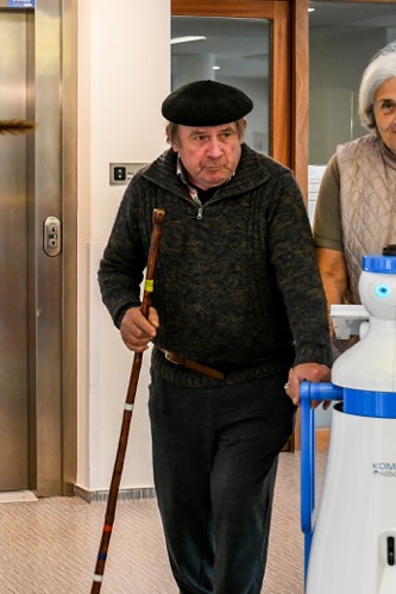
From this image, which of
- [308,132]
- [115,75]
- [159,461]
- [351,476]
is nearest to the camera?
[351,476]

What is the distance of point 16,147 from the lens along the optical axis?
602cm

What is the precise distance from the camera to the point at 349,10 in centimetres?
708

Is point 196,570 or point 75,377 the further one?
point 75,377

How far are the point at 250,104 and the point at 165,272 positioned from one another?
1.61ft

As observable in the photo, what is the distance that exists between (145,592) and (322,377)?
4.72ft

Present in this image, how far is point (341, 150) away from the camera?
12.5 ft

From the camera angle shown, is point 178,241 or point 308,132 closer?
point 178,241

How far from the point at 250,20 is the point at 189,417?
11.6ft

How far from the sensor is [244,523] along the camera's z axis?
12.1ft

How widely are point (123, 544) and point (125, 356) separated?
3.08ft

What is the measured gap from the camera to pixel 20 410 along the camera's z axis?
611 cm

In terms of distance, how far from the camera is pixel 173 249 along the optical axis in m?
3.75

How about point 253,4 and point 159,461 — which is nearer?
point 159,461

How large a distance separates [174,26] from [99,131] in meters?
1.12

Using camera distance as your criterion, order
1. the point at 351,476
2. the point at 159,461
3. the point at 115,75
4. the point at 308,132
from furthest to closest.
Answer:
1. the point at 308,132
2. the point at 115,75
3. the point at 159,461
4. the point at 351,476

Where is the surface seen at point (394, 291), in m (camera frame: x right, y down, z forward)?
(0.44, -0.01, 3.20)

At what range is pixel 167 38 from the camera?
5.95m

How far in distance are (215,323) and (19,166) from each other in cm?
252

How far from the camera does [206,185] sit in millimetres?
3729

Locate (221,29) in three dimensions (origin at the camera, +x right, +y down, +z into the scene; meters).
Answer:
(0.11, -1.27, 6.83)

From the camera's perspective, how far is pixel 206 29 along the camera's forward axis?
6815mm

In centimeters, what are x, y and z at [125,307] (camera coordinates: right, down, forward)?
(-19, 3, 379)
